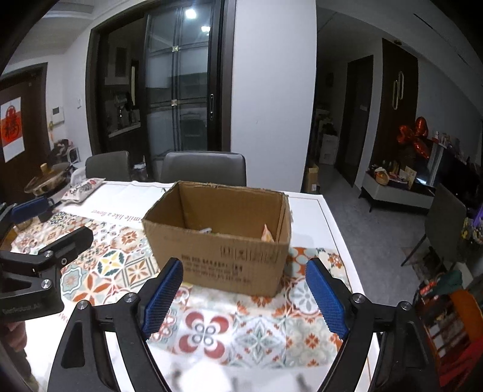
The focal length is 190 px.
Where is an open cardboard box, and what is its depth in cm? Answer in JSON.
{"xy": [223, 244], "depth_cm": 25.2}
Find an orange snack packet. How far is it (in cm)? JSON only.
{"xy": [267, 234], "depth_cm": 37.8}
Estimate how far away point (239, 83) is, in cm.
110.2
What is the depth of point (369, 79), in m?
1.675
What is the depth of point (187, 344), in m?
0.233
